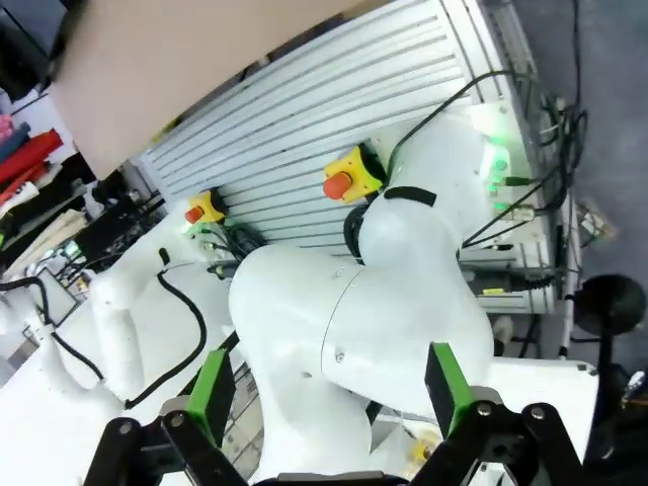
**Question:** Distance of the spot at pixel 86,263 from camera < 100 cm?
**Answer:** no

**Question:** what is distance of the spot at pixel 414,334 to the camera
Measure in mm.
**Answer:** The spot at pixel 414,334 sits about 277 mm away.

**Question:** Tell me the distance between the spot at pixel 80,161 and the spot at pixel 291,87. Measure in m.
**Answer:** Roughly 1.841 m in a straight line.

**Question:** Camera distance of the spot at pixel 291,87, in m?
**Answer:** Roughly 0.626 m from the viewpoint.

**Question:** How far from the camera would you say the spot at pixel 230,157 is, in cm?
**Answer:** Close to 83.8 cm.

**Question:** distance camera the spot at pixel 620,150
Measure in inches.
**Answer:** About 35.7 in from the camera.

